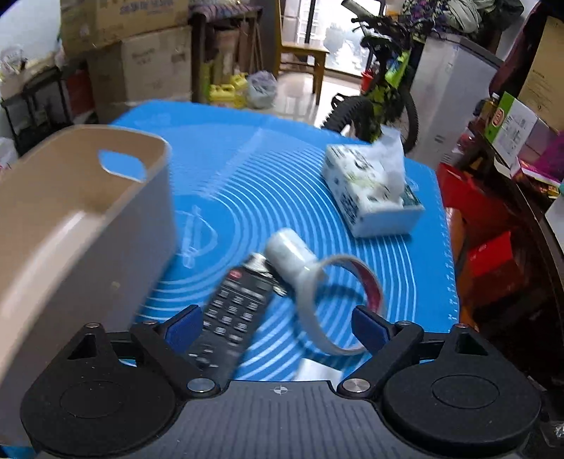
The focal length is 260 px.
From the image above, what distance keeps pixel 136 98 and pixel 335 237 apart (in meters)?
0.94

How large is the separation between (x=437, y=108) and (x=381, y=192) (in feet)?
3.69

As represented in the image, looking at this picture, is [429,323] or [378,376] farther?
[429,323]

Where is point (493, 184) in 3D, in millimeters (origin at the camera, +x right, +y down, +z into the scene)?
(864, -261, 790)

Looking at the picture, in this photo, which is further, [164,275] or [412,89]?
[412,89]

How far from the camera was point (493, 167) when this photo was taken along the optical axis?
2.530 feet

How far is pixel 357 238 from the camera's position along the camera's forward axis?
0.31 meters

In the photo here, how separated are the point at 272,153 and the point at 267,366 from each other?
32.2cm

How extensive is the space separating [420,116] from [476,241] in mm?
833

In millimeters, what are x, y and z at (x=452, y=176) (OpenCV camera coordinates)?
(611, -260, 774)

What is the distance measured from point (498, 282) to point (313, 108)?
5.605 feet

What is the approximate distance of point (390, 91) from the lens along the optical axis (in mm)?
747

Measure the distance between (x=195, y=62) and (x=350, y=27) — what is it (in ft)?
7.13

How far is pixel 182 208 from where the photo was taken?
1.022 ft

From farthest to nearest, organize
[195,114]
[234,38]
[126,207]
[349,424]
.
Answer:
[234,38]
[195,114]
[126,207]
[349,424]

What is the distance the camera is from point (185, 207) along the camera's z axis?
312 millimetres

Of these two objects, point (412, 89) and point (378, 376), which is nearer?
point (378, 376)

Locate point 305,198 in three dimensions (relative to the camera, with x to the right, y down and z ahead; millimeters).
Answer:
(33, -67, 344)

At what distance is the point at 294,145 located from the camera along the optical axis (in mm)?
427

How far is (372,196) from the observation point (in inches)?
10.96

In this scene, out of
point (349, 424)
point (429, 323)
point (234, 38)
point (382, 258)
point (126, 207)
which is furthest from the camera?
point (234, 38)

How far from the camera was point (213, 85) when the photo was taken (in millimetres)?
1232

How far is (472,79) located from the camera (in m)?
0.77
